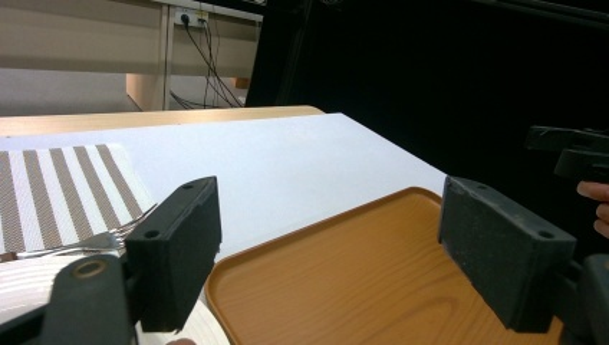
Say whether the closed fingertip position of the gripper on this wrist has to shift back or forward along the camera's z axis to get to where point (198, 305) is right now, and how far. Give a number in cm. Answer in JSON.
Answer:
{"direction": "forward", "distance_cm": 9.2}

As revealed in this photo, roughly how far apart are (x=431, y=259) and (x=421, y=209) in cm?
10.9

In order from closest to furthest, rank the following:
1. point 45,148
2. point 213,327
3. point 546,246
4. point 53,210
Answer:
point 546,246, point 213,327, point 53,210, point 45,148

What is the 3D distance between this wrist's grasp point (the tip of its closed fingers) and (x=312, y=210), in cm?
28.1

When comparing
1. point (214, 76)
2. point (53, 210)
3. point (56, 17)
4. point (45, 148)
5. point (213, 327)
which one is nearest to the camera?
point (213, 327)

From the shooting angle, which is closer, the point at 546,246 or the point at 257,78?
the point at 546,246

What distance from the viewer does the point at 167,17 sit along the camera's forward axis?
1438 mm

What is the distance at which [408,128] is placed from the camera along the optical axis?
116.3 centimetres

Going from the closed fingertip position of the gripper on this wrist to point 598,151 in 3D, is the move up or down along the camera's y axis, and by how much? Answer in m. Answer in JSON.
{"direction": "up", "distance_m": 0.028}

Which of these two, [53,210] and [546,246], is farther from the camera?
[53,210]

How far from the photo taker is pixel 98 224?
284 millimetres

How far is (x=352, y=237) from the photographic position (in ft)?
1.178

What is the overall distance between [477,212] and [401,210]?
37.0 cm

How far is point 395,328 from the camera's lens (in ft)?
0.874

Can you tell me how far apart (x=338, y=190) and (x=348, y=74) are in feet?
3.304

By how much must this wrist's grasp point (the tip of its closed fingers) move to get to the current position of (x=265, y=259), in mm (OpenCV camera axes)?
(-47, 75, 183)

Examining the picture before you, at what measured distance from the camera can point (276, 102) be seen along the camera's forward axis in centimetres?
152.1

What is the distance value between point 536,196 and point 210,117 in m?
0.937

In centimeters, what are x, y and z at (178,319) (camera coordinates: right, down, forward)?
(-2.9, 3.4, 7.1)

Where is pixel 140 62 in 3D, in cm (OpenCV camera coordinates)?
(-76.3, -51.1, 143.5)

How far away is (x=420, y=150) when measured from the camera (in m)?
1.139

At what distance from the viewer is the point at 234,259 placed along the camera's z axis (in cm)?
28.0

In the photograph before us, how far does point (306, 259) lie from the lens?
0.311m

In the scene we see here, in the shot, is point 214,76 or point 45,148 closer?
point 45,148

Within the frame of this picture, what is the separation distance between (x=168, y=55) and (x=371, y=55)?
0.989m

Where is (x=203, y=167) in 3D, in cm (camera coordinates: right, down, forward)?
(-13.3, -0.7, 40.9)

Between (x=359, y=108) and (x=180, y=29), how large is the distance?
0.989 m
